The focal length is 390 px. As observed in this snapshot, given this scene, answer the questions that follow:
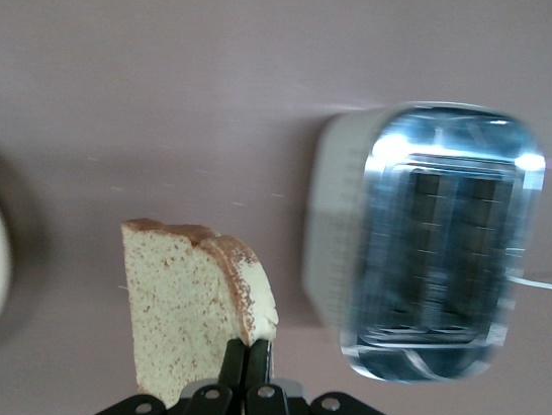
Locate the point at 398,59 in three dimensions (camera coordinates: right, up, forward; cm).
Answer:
(14.8, 17.8, 47.5)

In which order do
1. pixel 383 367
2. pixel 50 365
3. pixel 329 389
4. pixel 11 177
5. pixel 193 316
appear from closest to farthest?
pixel 193 316, pixel 383 367, pixel 11 177, pixel 50 365, pixel 329 389

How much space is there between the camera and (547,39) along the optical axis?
0.498m

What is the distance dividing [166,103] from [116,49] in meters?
0.076

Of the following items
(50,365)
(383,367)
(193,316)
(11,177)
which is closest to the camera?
(193,316)

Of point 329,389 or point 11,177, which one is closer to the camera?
point 11,177

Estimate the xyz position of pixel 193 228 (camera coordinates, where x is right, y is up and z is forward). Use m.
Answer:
(-0.041, -0.010, 0.195)

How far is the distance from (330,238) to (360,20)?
0.863 ft

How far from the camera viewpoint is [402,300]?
33.4cm

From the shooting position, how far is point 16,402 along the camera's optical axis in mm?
485

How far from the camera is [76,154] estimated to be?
1.450ft

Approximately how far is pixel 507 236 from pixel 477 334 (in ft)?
0.305

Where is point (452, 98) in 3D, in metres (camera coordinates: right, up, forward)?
(0.222, 0.137, 0.494)

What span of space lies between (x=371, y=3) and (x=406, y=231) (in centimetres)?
28.9

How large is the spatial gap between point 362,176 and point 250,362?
0.208 metres

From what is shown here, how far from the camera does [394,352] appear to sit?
13.33 inches

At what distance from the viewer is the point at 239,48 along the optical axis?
0.446m

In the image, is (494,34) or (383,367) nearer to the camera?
(383,367)

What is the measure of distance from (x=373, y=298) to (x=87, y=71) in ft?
1.243

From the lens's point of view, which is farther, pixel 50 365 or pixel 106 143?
pixel 50 365

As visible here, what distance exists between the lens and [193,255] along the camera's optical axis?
174mm

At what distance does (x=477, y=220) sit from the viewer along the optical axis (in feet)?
1.123

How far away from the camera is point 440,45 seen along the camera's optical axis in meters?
0.479
